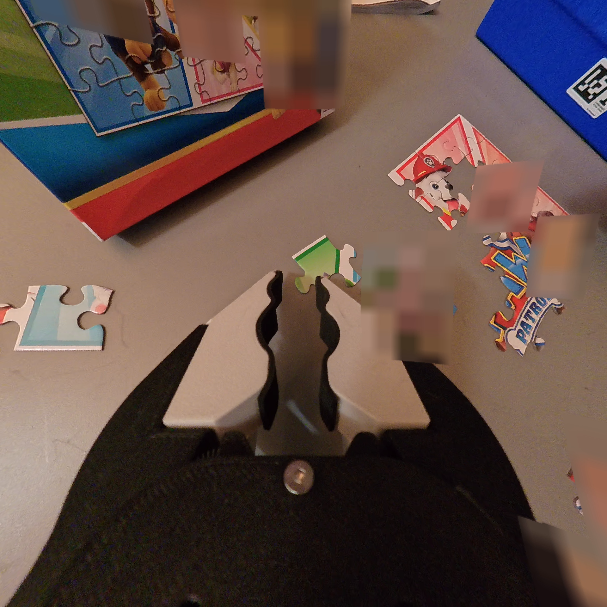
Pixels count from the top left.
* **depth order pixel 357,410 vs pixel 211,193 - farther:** Pixel 211,193
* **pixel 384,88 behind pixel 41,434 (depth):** 11.2 cm
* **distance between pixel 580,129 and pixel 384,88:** 22.1 cm
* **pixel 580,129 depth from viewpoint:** 26.7 cm
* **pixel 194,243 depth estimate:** 15.7 cm
